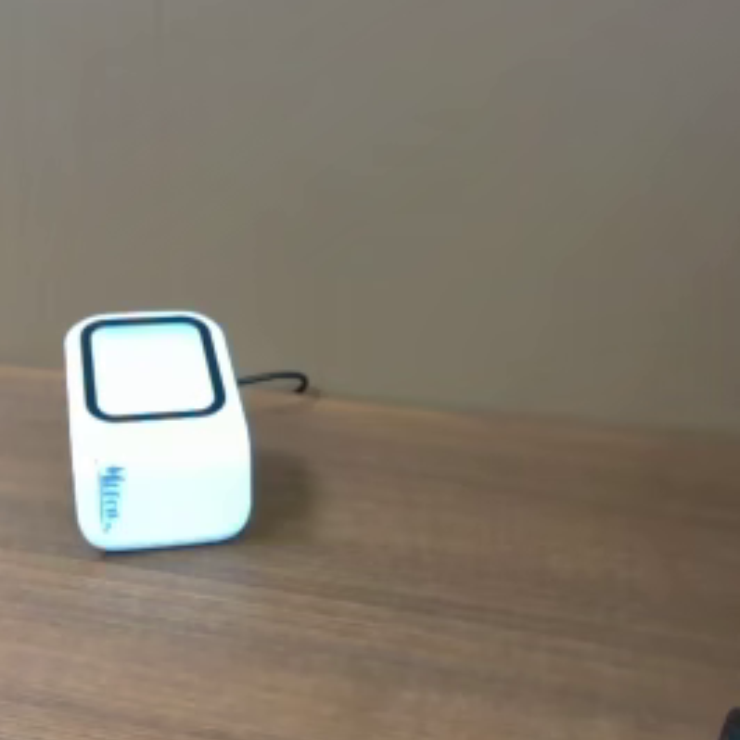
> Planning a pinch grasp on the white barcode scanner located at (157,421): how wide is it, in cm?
9.0
